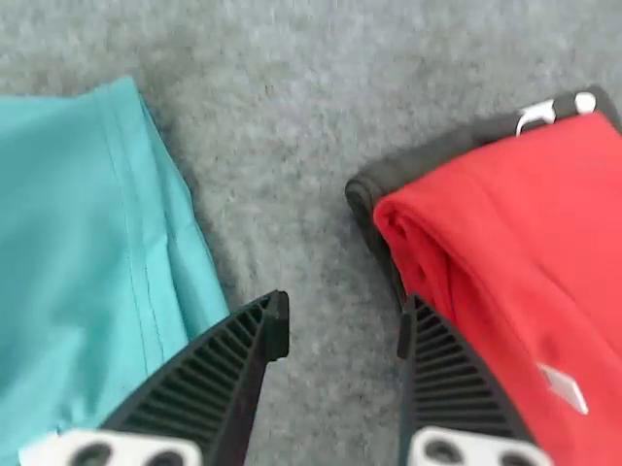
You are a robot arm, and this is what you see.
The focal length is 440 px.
Say the depth of the surface at (183, 301). Round it. Say it as you would aloud.
Nineteen centimetres
What's farther from the viewpoint: the surface at (38, 382) or the surface at (304, 162)?
The surface at (304, 162)
What's the z-distance of the surface at (519, 347) from the camera? Round it. Say it as you would aloud.
Fifteen centimetres
